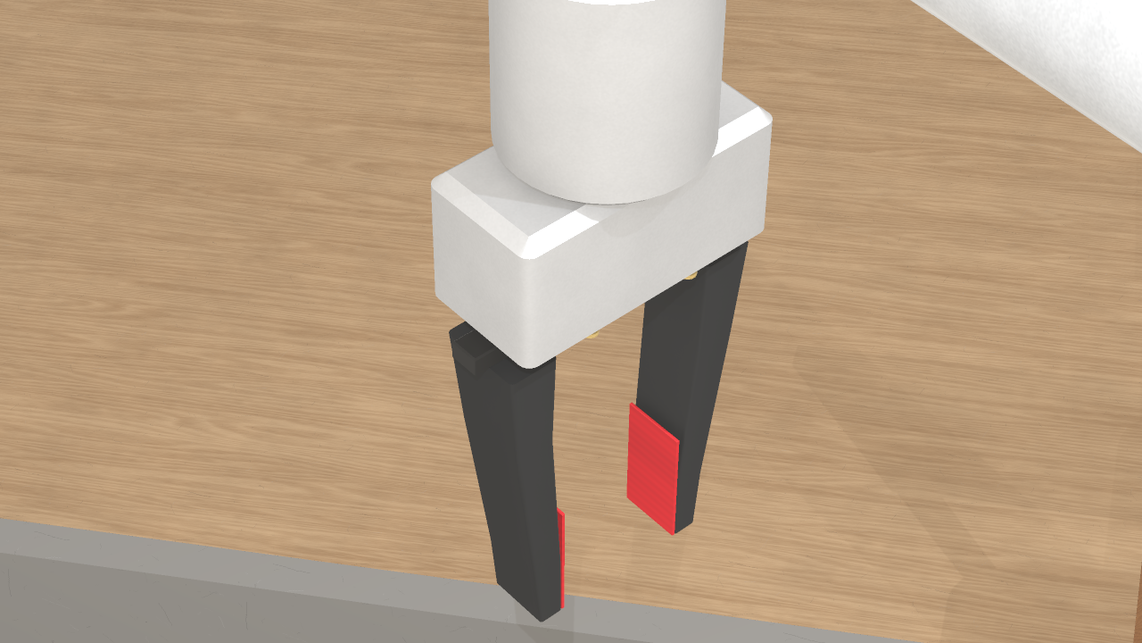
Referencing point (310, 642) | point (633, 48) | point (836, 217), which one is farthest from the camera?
point (836, 217)

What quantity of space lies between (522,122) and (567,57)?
28 millimetres

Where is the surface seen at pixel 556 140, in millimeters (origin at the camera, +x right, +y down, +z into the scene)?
(-3, -43, 612)

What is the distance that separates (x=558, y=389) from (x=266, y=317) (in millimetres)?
348

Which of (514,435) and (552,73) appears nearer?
(552,73)

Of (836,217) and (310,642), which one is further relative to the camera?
(836,217)

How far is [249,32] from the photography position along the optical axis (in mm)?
3242

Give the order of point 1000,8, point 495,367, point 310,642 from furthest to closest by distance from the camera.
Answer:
point 310,642 > point 495,367 > point 1000,8

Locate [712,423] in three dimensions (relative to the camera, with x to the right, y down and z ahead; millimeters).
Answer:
(143, 104, 2628)

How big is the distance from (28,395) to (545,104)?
2201 millimetres

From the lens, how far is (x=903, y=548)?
2475 millimetres

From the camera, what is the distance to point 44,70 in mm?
3206

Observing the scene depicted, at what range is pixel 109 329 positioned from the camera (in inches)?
110.48

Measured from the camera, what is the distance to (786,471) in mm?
2568

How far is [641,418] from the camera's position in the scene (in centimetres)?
73.9

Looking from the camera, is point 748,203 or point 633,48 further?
point 748,203

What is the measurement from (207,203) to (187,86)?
24.6 centimetres

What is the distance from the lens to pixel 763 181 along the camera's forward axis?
668 millimetres

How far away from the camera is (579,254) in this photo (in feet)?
2.066

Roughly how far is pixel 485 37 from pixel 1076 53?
2828 mm

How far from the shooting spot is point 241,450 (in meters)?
2.642

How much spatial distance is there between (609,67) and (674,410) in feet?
0.522

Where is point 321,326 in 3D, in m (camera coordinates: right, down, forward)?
(-0.268, 0.005, 2.787)
